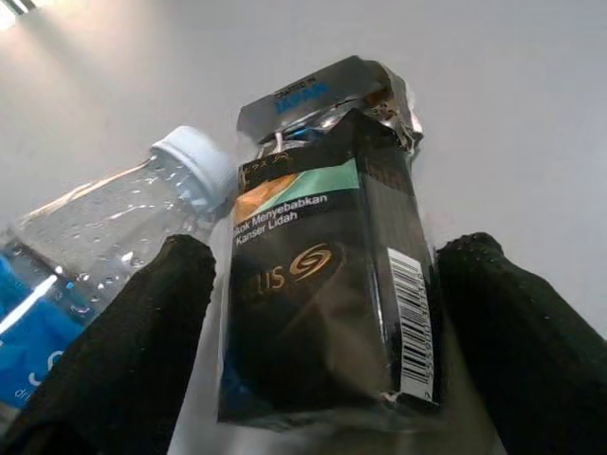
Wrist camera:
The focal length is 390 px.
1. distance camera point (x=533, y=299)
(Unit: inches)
Around 2.7 inches.
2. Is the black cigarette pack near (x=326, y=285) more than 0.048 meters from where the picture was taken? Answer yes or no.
yes
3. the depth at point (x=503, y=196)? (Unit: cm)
Close to 12.1 centimeters.
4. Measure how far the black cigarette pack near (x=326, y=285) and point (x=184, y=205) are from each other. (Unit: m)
I get 0.073 meters.
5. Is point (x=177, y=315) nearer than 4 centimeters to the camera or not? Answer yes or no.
no
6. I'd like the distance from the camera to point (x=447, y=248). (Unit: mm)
Roughly 97 millimeters.
